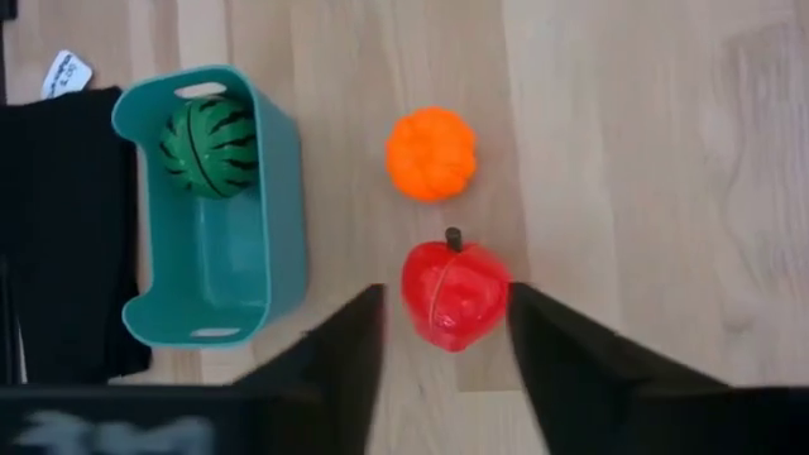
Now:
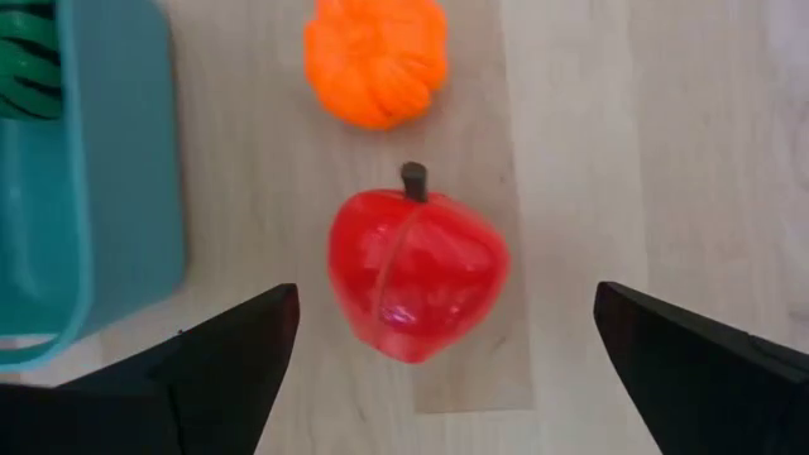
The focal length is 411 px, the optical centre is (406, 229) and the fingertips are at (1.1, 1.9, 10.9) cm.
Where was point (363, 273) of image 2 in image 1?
[423, 296]
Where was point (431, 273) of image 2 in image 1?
[464, 296]
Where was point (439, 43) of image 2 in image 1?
[470, 154]
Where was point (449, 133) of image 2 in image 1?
[479, 200]
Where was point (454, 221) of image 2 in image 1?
[478, 264]
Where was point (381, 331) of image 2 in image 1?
[434, 332]
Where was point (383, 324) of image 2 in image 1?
[436, 327]
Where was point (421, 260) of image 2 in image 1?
[458, 288]
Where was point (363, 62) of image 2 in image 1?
[422, 167]
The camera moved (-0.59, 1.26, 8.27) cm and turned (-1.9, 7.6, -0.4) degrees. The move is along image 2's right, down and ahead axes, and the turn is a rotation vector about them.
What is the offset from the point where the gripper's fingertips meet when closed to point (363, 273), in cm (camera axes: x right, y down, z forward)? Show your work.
In image 1: (423, 296)
Lens distortion: small
Without the rotation = (423, 296) rotated by (1.9, -7.6, 0.4) degrees = (368, 282)
Disparity in y = 282 - 273 = 9 px, too small to triangulate
Depth by eye ≈ 11.3 cm
Right of the camera = (x - centre x) · depth / focal length = (363 - 406) · 11.3 / 411 = -1.2 cm
Down from the camera = (y - centre y) · depth / focal length = (273 - 229) · 11.3 / 411 = 1.2 cm
From the fingertips = (right, down, depth) - fingertips = (-1.2, 1.2, 11.3) - (1.1, 1.9, 10.9) = (-2.3, -0.7, 0.4) cm
Would closing now pinch that exact spot? maybe
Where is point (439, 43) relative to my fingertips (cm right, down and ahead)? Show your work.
In image 1: (470, 154)
Lens distortion: small
Without the rotation = (470, 154) rotated by (1.9, -7.6, 0.4) degrees = (416, 141)
Disparity in y = 141 - 43 = 98 px
Pixels from centre = 141 - 229 = -88 px
Depth = (focal length · move down - pixels from centre · move ahead) / disparity = (411 · 1.26 - (-88) · 8.27) / 98 = (517.86 - (-727.76)) / 98 = 1245.62 / 98 = 12.7 cm
Right of the camera = (x - centre x) · depth / focal length = (439 - 406) · 12.7 / 411 = 1.0 cm
Down from the camera = (y - centre y) · depth / focal length = (43 - 229) · 12.7 / 411 = -5.7 cm
From the fingertips = (right, down, depth) - fingertips = (1.0, -5.7, 12.7) - (1.1, 1.9, 10.9) = (-0.1, -7.6, 1.8) cm
Would closing now pinch that exact spot? no
